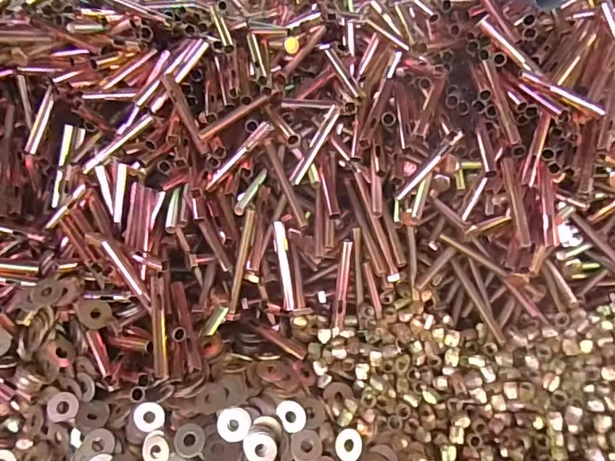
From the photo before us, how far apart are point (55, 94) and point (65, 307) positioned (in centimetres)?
20.6

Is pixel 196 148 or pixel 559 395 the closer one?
pixel 559 395

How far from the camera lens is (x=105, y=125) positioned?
19.28 inches

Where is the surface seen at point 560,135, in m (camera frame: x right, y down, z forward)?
(0.232, -0.088, 0.455)

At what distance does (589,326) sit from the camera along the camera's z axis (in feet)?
1.446

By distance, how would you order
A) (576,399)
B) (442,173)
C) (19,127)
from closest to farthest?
1. (576,399)
2. (442,173)
3. (19,127)

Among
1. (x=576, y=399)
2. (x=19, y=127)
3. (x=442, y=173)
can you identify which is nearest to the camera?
(x=576, y=399)

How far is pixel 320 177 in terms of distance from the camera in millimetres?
458

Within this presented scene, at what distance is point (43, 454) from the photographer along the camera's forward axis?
0.413 m

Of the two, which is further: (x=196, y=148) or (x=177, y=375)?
(x=196, y=148)

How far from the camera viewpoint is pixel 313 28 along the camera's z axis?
56.2 centimetres

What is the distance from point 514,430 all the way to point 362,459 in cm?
12.8

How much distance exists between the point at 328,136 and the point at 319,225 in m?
0.087

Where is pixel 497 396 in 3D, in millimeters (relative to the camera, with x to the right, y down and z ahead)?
(160, 140, 418)

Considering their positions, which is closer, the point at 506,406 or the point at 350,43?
the point at 506,406

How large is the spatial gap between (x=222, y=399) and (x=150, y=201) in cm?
18.7

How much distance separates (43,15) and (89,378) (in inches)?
14.01

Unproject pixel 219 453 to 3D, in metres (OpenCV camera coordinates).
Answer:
(-0.070, 0.178, 0.395)

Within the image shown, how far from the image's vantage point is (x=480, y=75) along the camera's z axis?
0.462m

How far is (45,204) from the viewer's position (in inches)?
19.85

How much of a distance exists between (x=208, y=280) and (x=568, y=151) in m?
0.350

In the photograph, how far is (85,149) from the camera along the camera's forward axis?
19.71 inches

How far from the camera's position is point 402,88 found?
48.5 cm
